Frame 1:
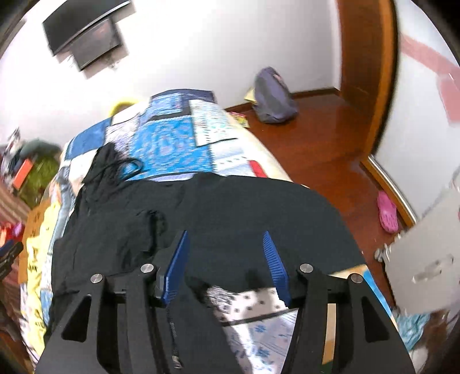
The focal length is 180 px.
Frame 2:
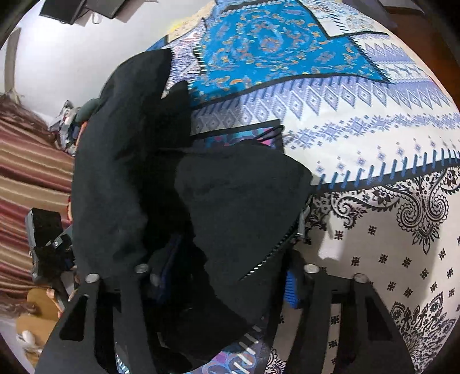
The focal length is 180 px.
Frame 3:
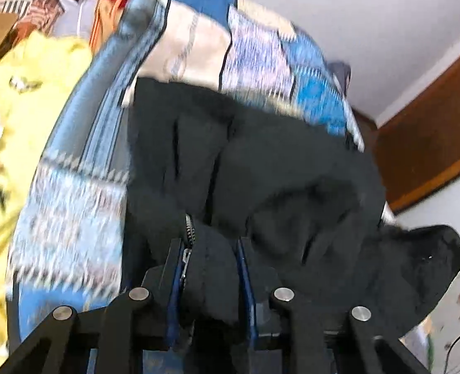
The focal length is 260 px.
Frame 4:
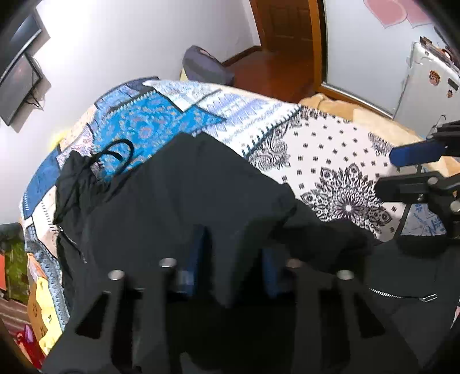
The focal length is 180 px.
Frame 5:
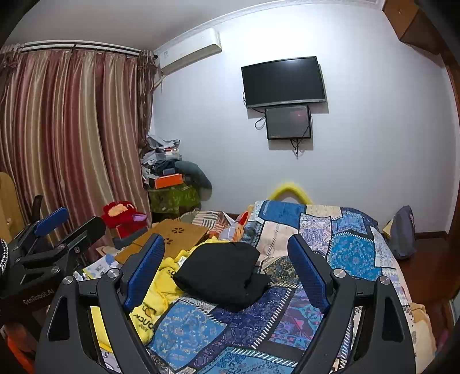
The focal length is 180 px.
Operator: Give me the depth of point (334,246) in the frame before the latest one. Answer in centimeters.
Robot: 10.7
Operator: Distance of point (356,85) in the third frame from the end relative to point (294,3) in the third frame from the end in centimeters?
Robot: 88.8
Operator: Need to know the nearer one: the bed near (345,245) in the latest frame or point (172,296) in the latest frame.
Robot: point (172,296) in the latest frame
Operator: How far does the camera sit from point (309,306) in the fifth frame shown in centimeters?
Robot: 35.3
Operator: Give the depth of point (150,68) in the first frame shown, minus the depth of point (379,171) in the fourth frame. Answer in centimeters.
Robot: 86.4
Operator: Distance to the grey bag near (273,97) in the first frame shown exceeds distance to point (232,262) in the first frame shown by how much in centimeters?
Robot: 92.6
